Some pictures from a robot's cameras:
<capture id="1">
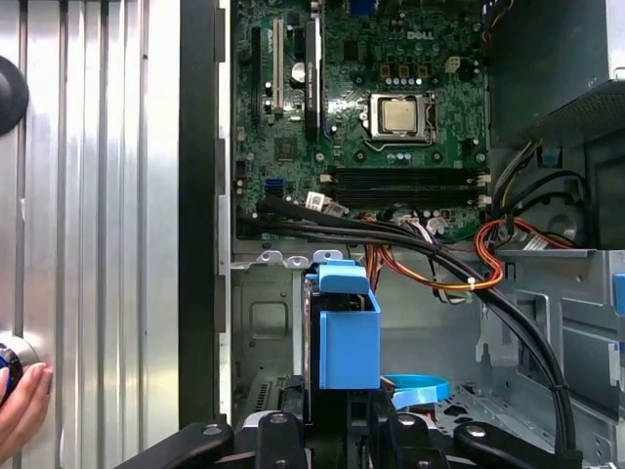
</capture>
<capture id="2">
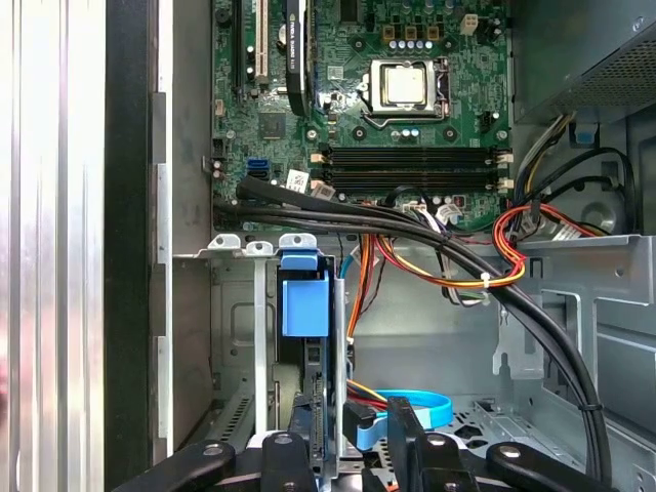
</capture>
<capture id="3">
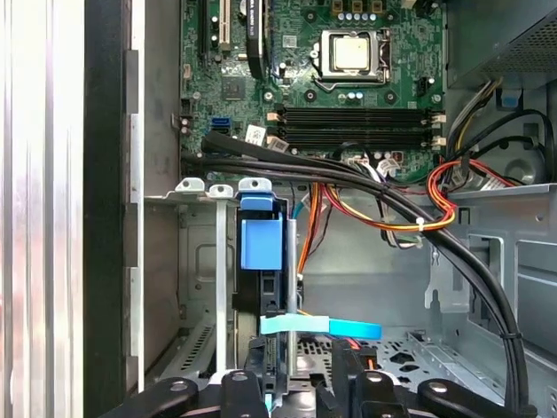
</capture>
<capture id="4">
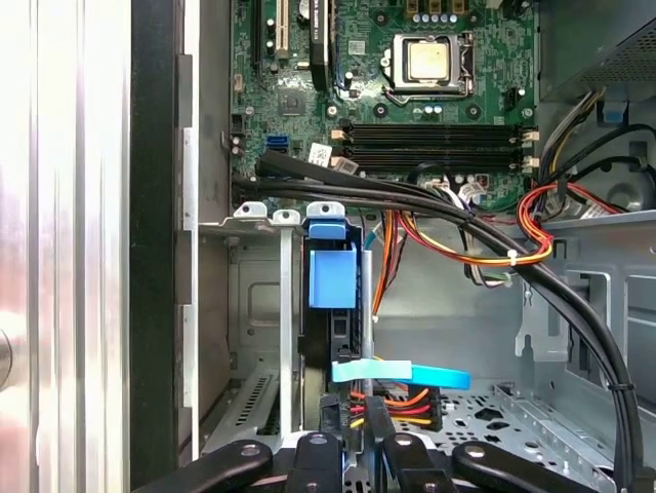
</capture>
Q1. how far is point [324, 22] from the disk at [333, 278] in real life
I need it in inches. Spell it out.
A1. seven inches

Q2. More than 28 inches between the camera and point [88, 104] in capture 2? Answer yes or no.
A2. no

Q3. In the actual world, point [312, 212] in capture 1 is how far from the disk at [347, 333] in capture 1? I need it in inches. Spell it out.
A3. seven inches

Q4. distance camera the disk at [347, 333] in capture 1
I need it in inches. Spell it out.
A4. five inches

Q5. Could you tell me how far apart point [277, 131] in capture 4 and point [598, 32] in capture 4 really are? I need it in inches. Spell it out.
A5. nine inches

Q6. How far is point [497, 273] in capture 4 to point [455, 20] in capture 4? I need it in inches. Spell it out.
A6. eight inches

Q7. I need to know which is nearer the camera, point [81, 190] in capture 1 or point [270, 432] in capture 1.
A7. point [270, 432] in capture 1

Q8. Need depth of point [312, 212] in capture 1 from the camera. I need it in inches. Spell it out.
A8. twelve inches

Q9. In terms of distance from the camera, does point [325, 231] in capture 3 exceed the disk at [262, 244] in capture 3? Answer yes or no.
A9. yes

